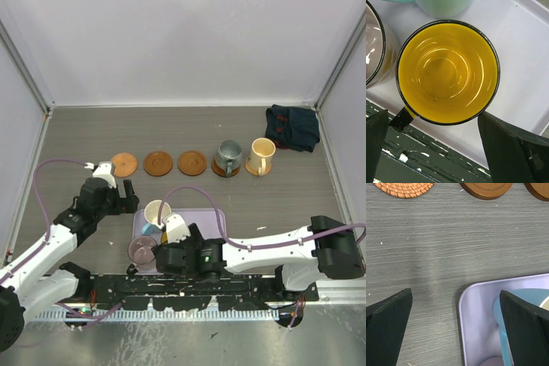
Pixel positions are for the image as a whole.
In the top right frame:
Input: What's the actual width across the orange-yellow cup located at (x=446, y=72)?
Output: 8.2 cm
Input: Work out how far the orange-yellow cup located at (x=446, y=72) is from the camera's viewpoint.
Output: The depth is 16.7 cm.
